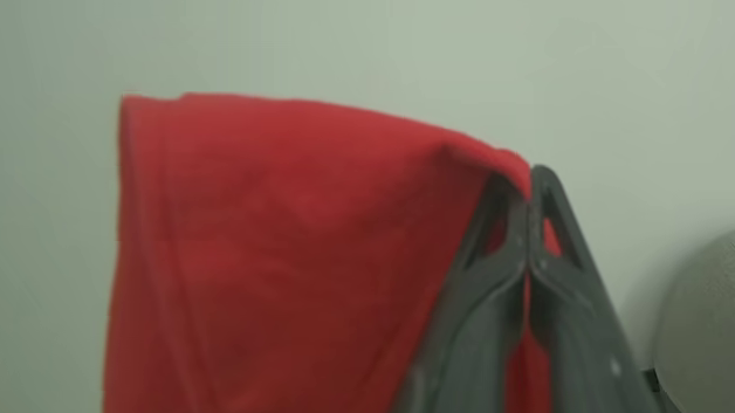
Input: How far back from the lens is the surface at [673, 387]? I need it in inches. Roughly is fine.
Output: 25 inches.
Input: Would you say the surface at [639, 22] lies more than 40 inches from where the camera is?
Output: No.
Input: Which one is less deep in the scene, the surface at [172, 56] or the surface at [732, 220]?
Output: The surface at [172, 56].
